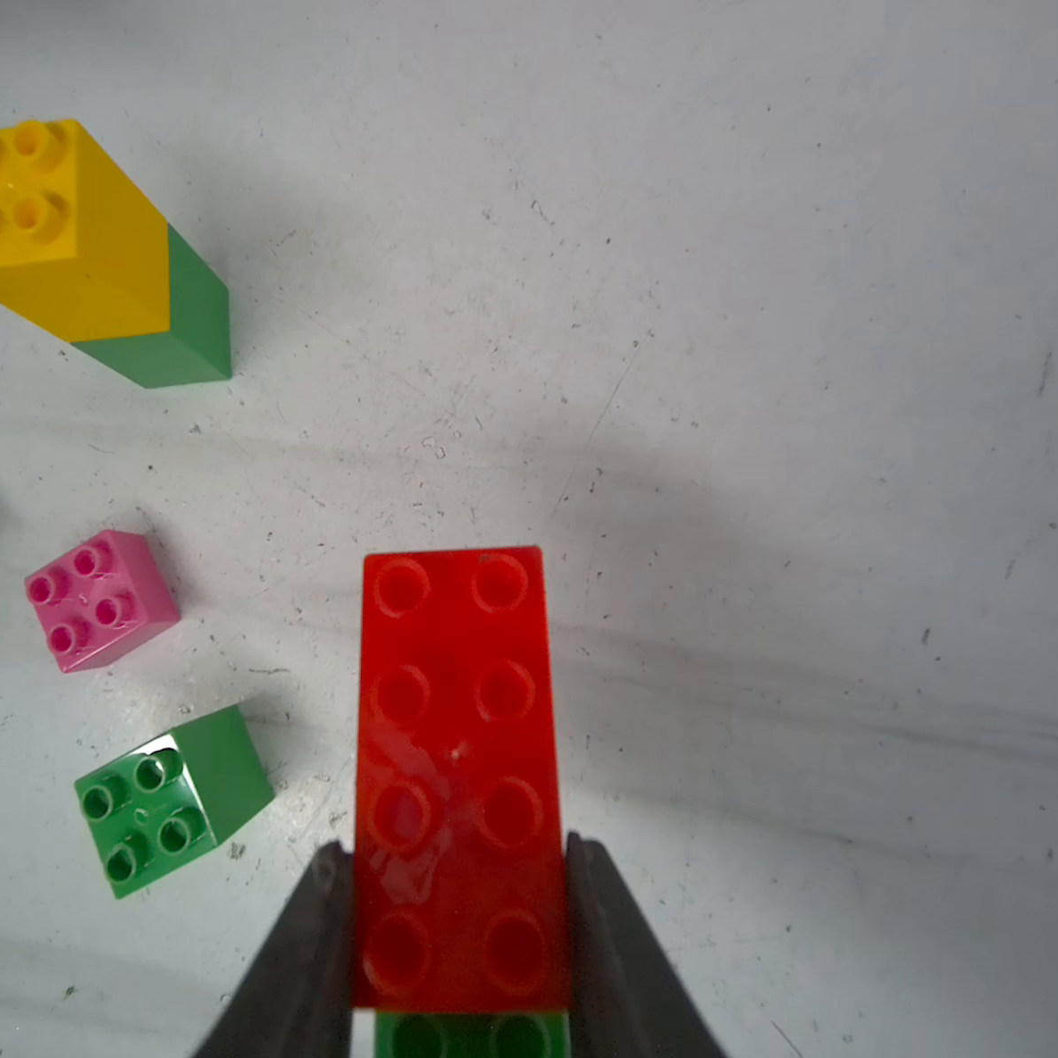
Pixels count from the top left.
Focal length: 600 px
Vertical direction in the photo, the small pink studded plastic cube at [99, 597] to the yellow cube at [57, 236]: up.
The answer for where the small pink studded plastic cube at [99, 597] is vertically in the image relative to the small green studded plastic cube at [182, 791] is up.
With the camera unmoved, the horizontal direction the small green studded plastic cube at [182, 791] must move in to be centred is right.
